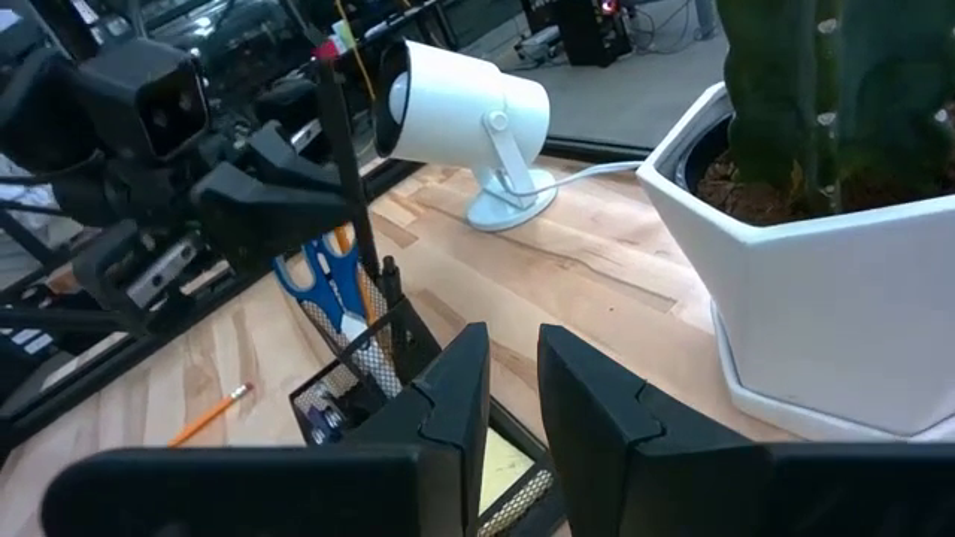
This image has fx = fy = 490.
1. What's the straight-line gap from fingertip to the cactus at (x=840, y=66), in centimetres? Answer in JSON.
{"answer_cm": 13.0}
